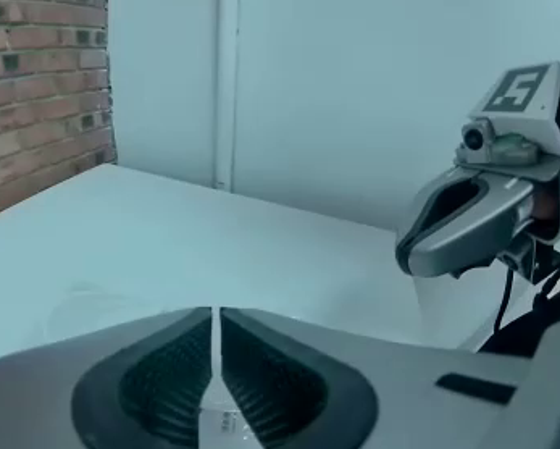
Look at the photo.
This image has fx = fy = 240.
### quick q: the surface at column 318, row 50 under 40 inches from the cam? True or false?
true

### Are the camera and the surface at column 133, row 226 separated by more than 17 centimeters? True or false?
true

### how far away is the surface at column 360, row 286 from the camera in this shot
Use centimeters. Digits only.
38.2

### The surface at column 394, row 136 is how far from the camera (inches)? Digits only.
19.9

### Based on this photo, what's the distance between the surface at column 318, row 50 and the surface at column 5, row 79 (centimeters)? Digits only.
68.2

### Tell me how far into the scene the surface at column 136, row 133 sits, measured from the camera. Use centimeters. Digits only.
60.5

